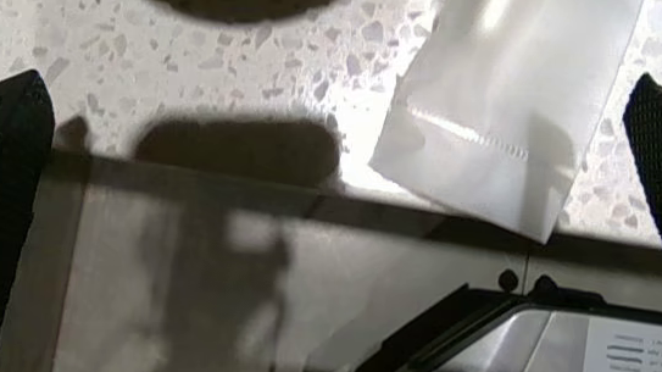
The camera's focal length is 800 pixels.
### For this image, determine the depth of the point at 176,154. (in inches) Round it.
About 7 inches

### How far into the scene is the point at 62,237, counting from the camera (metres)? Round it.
About 1.05 metres

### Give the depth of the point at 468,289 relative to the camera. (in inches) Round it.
About 44 inches

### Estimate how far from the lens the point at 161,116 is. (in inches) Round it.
About 7 inches

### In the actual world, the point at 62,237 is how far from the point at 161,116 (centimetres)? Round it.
About 93 centimetres

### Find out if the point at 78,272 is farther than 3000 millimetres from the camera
No

